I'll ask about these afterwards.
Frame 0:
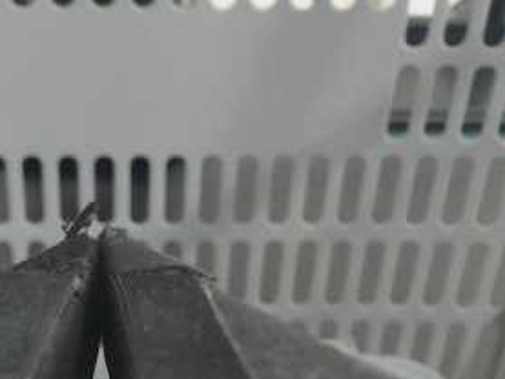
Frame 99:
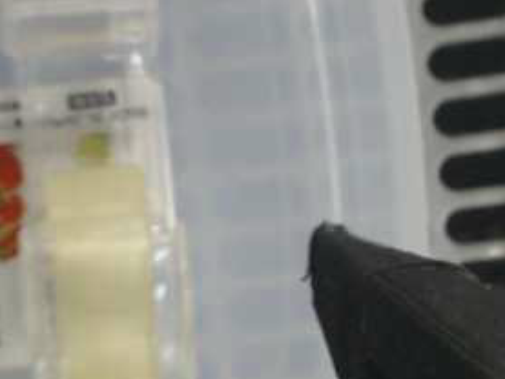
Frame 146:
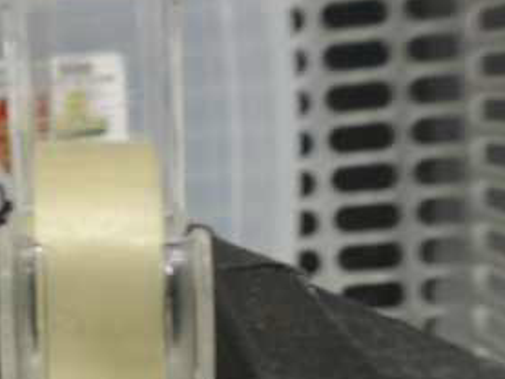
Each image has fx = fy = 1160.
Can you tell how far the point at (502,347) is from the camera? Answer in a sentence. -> It's roughly 40.7cm from the lens.
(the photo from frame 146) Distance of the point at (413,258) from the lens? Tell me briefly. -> Somewhere near 42.7cm.
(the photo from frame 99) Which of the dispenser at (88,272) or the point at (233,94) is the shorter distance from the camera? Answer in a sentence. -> The dispenser at (88,272) is in front.
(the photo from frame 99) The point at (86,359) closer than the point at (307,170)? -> yes
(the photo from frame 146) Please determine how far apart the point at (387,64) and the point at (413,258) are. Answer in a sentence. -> I'd say 7.0cm.
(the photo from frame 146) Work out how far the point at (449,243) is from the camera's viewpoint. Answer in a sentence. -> I'd say 42.9cm.
